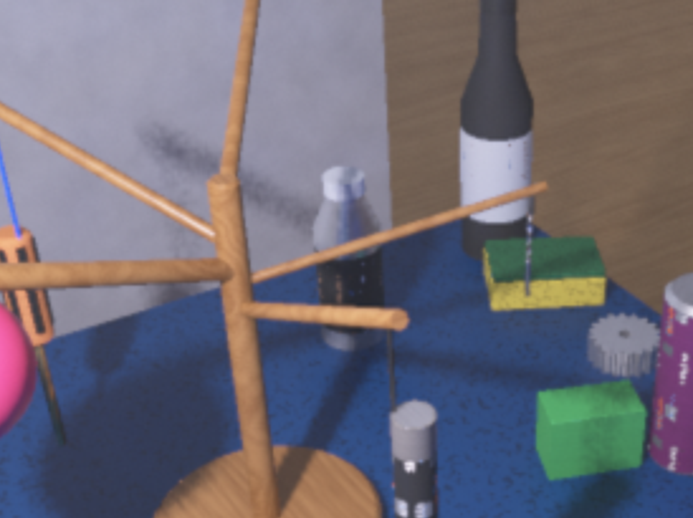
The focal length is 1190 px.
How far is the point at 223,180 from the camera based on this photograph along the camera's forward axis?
631 mm

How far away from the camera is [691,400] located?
740 millimetres

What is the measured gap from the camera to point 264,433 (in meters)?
0.711

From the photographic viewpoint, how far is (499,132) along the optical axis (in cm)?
96.4

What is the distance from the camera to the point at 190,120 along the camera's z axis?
1.212 metres

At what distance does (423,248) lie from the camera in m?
1.054

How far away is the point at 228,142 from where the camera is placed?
656 millimetres

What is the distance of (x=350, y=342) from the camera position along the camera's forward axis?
92.3 cm
